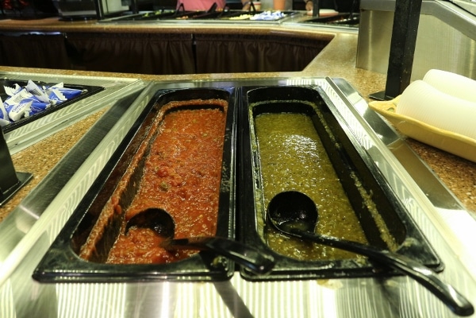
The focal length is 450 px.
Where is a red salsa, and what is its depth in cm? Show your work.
Position in the image: (178, 182)
Edges: (143, 261), (213, 99)
Span in pixels = √((213 − 143)² + (261 − 99)²) = 176 px
Physical span ≈ 26.3 cm
Depth = focal length × physical span ÷ span in pixels = 450 × 26.3 ÷ 176 = 67.2 cm
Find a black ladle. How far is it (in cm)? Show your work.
Position in the image: (201, 242)
Edges: (132, 217), (273, 266)
Span in pixels = √((273 − 132)² + (266 − 217)²) = 149 px
Physical span ≈ 14.2 cm
Depth = focal length × physical span ÷ span in pixels = 450 × 14.2 ÷ 149 = 42.9 cm
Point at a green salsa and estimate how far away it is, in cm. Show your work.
Position in the image: (306, 176)
Edges: (273, 113), (335, 257)
Span in pixels = √((335 − 273)² + (257 − 113)²) = 157 px
Physical span ≈ 23.9 cm
Depth = focal length × physical span ÷ span in pixels = 450 × 23.9 ÷ 157 = 68.5 cm
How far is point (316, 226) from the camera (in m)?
0.570
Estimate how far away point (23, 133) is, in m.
0.719
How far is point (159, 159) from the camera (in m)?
0.732
